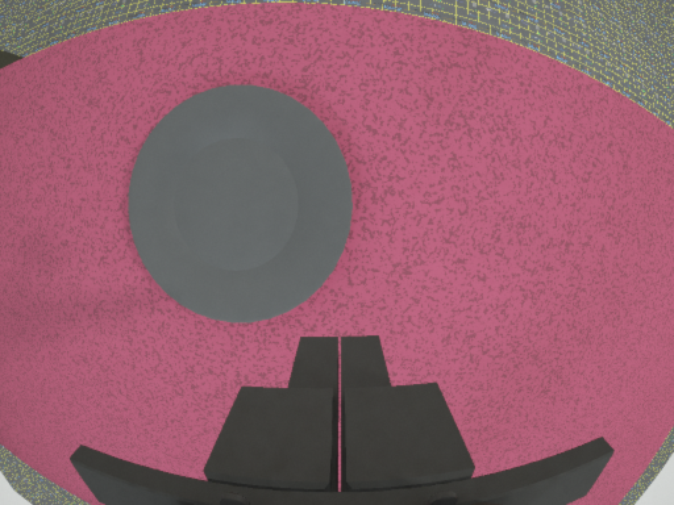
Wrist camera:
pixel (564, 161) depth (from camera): 22.4 centimeters
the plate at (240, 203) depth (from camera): 23.0 centimeters
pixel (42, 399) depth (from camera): 28.6 centimeters
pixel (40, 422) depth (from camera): 29.8 centimeters
